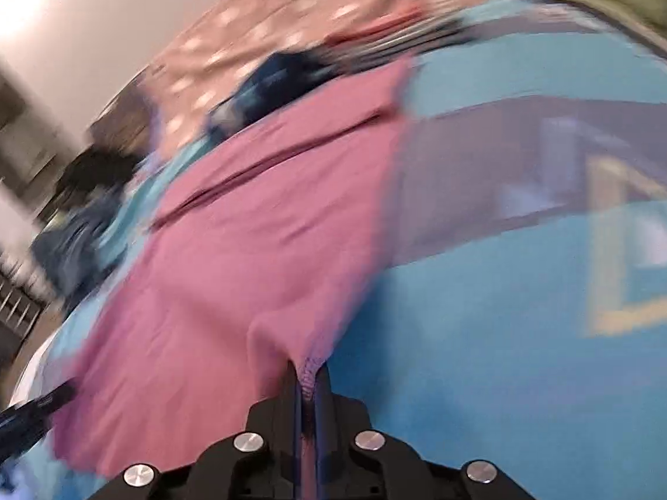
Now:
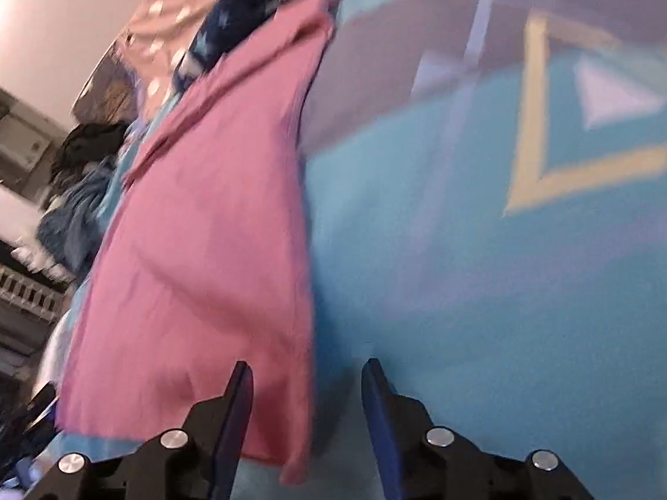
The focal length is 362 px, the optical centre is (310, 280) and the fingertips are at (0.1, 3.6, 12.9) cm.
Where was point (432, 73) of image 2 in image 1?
[521, 197]
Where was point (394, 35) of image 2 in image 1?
[478, 146]
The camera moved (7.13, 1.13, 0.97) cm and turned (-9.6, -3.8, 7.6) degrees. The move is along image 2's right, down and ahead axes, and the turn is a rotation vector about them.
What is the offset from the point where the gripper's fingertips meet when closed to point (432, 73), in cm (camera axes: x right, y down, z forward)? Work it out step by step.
Match in image 1: (521, 197)
Lens distortion: too large to triangulate
Depth by eye ≈ 17.2 cm
Right of the camera ≈ 6.9 cm
Down from the camera ≈ -11.7 cm
Offset = (right, down, depth) − fingertips = (6.9, -11.7, 17.2) − (0.1, 3.6, 12.9) = (6.8, -15.3, 4.3) cm
Between the fingers? no
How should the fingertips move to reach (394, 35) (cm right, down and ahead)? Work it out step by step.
Match in image 1: (478, 146)
Lens distortion: too large to triangulate
Depth by eye ≈ 21.6 cm
Right of the camera ≈ 6.2 cm
Down from the camera ≈ -18.0 cm
Offset = (right, down, depth) − fingertips = (6.2, -18.0, 21.6) − (0.1, 3.6, 12.9) = (6.1, -21.6, 8.7) cm
Between the fingers? no
